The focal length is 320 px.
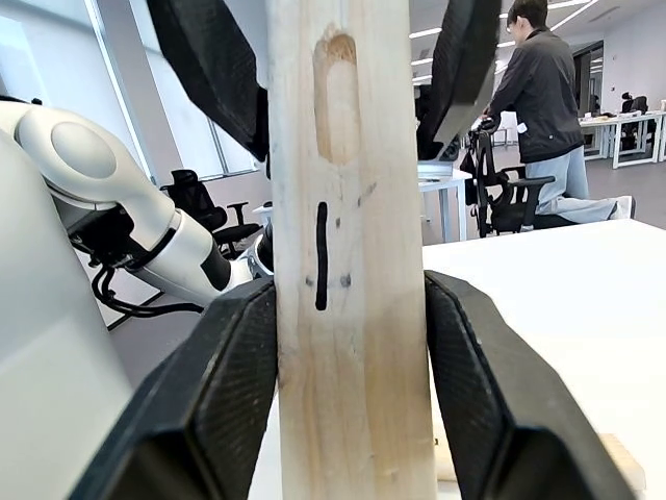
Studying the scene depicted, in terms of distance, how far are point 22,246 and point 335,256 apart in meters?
0.20

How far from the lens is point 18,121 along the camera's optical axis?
0.639 feet

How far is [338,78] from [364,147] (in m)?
0.02

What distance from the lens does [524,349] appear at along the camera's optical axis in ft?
0.20

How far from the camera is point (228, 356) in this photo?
0.199ft

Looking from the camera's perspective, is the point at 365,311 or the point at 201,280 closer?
the point at 365,311

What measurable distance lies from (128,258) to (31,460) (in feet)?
0.51

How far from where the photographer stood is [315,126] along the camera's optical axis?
8.4 cm

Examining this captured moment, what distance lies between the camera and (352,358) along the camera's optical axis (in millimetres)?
83

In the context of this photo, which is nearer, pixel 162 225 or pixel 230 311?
pixel 230 311

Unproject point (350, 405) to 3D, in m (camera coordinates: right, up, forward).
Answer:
(0.002, -0.037, 0.083)

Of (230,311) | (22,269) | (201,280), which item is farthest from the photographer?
(201,280)

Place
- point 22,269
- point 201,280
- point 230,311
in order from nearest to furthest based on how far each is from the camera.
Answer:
1. point 230,311
2. point 22,269
3. point 201,280

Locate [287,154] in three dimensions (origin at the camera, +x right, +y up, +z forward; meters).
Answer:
(-0.015, 0.030, 0.085)

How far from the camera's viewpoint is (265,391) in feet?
0.26

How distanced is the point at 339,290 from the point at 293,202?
0.087 ft

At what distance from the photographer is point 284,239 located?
0.09 metres

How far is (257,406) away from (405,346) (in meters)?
0.04

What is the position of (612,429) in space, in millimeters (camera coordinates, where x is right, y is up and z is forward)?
(229, -140, 267)

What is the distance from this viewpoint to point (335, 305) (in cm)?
8.3

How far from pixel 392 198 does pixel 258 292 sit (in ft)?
0.14

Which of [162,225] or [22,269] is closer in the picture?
[22,269]

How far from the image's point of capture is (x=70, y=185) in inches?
8.46
